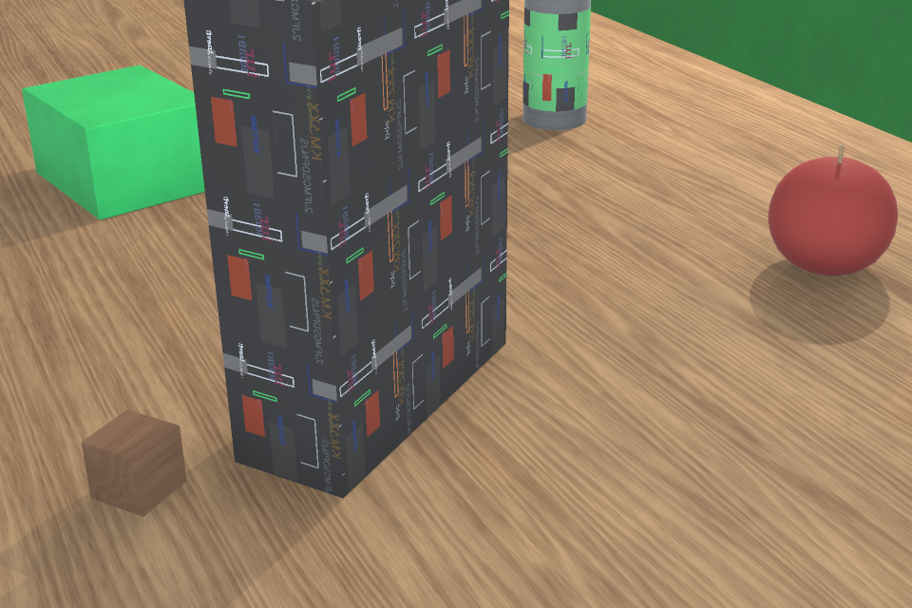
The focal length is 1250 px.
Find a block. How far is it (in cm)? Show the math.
Position in the image: (134, 462)
Endpoints: (126, 410), (143, 515)
Span in pixels = √((143 - 126)² + (515 - 410)²) = 106 px
True span ≈ 4.8 cm
Depth = focal length · true span / span in pixels = 1250 · 4.8 / 106 = 56.6 cm
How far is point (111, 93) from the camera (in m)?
0.843
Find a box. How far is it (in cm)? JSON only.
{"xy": [116, 140], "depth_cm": 79.5}
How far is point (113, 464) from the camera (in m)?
0.523
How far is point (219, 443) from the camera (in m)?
0.578
